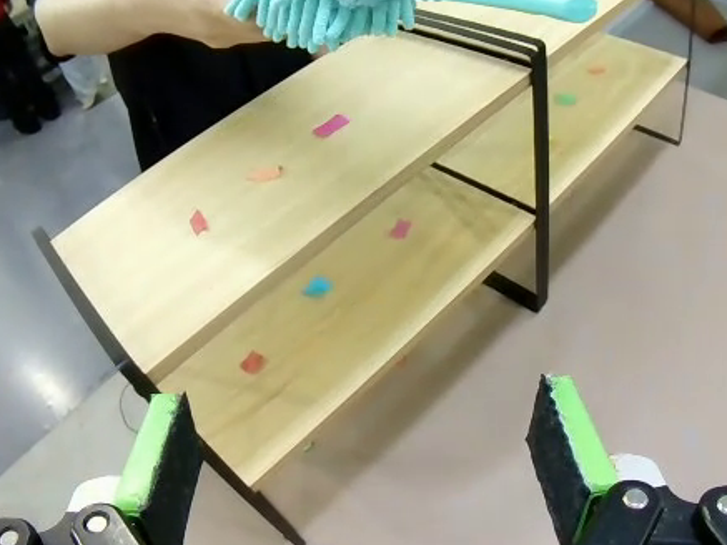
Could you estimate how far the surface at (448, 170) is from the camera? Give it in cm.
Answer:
~69.6 cm
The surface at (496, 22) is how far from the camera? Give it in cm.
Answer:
~55.6 cm
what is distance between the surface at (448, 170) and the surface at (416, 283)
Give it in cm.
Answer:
~17.6 cm
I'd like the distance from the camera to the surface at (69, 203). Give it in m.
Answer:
~2.736 m
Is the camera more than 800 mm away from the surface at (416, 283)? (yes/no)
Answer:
No
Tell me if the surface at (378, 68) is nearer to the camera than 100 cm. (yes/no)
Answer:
Yes
